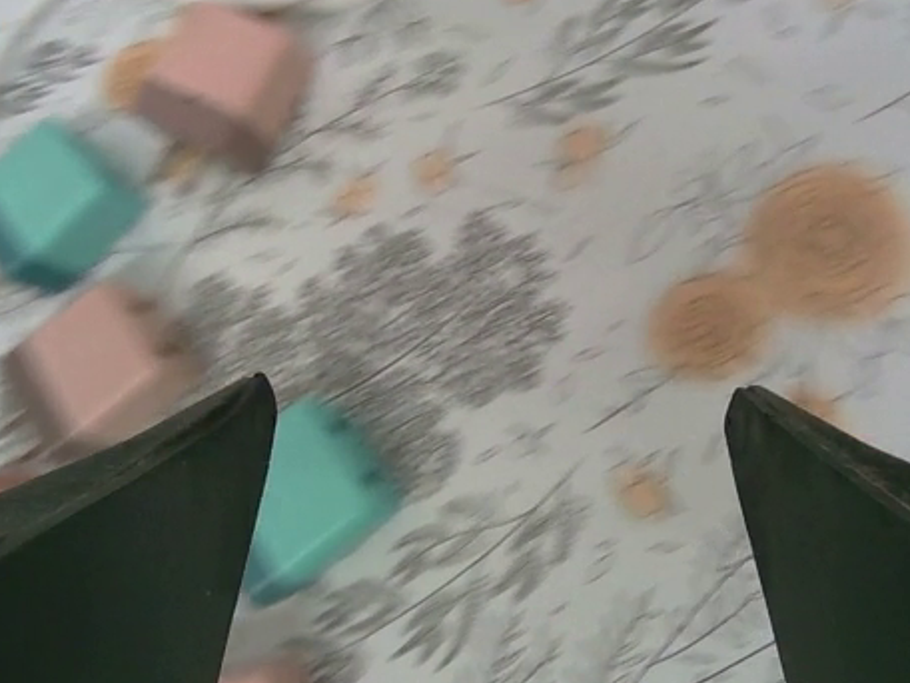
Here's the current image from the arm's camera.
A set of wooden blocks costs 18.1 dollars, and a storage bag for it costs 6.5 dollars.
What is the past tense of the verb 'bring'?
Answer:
Brought
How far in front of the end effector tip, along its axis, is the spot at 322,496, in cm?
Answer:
1.4 cm.
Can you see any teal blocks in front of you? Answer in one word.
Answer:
Yes
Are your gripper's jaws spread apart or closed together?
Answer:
Spread apart
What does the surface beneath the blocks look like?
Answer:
It is a whitish surface with a grey and orange floral pattern.
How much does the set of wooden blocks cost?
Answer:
The set of wooden blocks costs 18.1 dollars.
